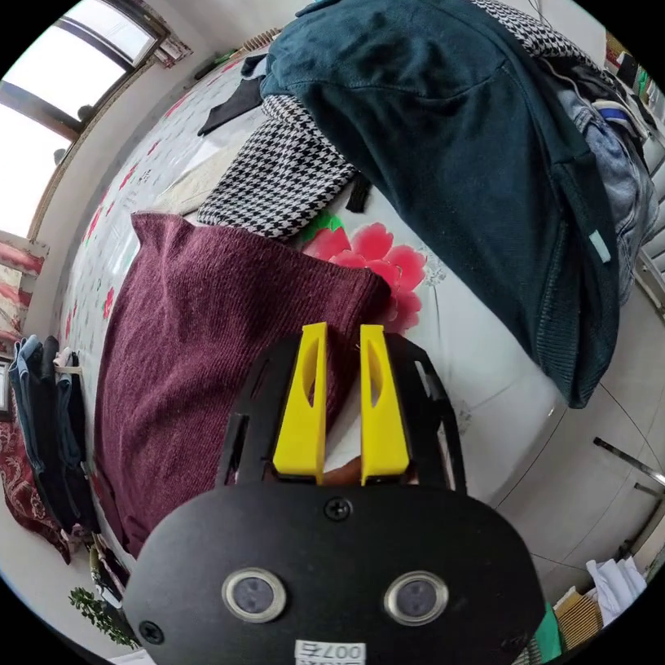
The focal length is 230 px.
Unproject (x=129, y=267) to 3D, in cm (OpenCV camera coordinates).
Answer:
(-46.2, -14.7, 38.4)

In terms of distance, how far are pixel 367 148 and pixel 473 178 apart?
0.104m

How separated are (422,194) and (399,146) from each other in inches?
2.11

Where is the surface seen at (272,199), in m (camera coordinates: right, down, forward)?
(-0.068, -0.151, 0.229)

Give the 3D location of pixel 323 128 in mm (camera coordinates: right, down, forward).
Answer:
(-9, -201, 173)

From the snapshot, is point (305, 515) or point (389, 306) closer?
point (305, 515)

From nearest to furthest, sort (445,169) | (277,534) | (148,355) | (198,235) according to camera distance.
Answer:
(277,534)
(445,169)
(198,235)
(148,355)

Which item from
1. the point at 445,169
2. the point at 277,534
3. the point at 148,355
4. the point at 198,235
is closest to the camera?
the point at 277,534

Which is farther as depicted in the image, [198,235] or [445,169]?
[198,235]

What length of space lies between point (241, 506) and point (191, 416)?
24.6cm

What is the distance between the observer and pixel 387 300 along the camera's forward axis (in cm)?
18.6

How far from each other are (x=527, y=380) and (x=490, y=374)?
0.033 meters

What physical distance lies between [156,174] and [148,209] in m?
0.169

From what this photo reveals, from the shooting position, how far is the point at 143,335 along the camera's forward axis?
0.964 feet

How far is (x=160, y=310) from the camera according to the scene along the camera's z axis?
0.281m

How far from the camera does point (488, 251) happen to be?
0.148 metres

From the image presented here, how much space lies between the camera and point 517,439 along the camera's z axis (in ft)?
0.431

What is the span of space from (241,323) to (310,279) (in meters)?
0.076

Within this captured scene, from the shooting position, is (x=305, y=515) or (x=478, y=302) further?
(x=478, y=302)

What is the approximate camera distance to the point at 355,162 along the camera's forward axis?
0.624ft

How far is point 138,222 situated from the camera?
11.91 inches

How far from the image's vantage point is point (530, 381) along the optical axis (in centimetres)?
13.5

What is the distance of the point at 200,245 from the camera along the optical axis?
0.702ft
